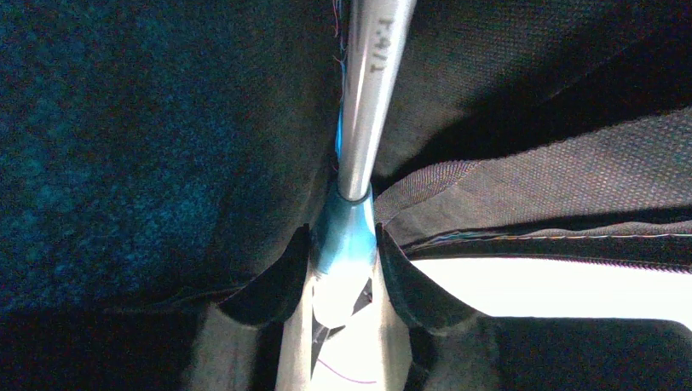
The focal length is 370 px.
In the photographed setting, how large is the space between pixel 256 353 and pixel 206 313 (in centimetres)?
1.1

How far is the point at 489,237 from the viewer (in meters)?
0.155

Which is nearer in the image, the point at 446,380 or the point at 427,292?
the point at 446,380

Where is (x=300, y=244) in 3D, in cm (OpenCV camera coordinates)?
(-1.5, 1.6, 11.9)

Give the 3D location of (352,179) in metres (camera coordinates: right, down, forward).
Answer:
(0.002, -0.004, 0.095)

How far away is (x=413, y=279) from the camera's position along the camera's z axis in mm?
92

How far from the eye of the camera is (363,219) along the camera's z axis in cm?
10.9

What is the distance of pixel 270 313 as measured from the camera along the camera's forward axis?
7.2 cm

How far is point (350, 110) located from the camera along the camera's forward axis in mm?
76

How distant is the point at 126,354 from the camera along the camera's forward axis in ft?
0.103

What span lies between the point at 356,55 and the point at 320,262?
0.198ft

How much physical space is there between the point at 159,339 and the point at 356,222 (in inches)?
3.13

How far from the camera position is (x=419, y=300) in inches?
3.17

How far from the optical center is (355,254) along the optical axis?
12.0 centimetres

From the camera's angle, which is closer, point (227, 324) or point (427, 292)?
point (227, 324)

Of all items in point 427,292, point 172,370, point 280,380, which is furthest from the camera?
point 427,292

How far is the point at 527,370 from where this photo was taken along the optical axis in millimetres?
31

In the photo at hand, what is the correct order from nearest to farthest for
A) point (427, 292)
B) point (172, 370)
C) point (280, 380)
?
point (172, 370)
point (280, 380)
point (427, 292)

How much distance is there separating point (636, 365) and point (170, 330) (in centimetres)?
4.1

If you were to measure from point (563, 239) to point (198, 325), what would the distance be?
0.130 metres

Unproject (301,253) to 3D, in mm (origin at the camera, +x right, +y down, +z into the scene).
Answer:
(-14, 18, 113)

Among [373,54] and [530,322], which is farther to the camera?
[373,54]
